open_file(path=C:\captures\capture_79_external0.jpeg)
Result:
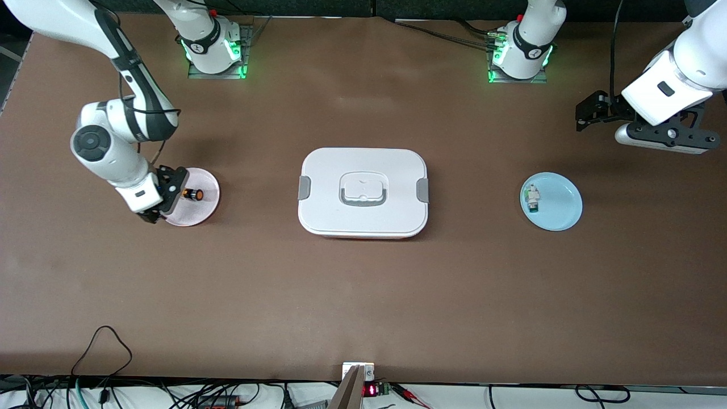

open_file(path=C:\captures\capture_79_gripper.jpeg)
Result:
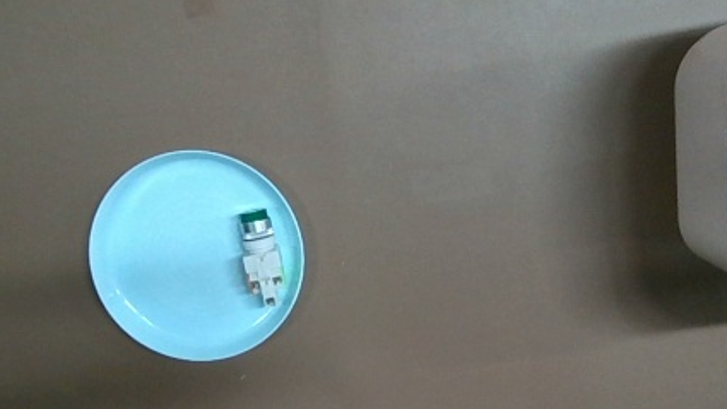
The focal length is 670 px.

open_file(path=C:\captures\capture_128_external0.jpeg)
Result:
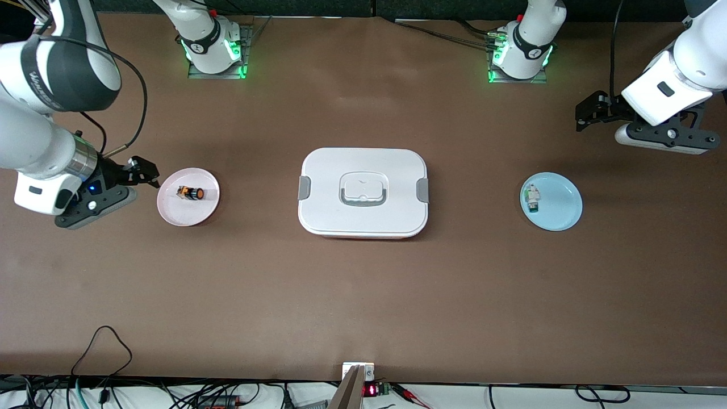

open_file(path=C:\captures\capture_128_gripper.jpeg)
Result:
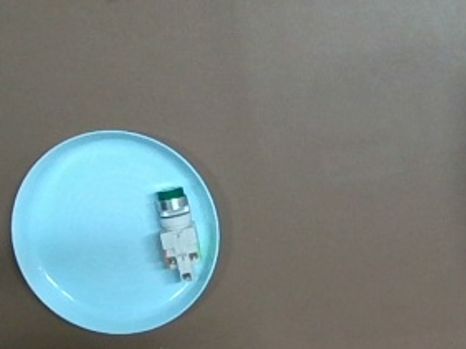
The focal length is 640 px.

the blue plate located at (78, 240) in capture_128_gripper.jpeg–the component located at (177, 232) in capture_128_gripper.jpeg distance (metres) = 0.10
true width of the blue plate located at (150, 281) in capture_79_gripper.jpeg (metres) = 0.19
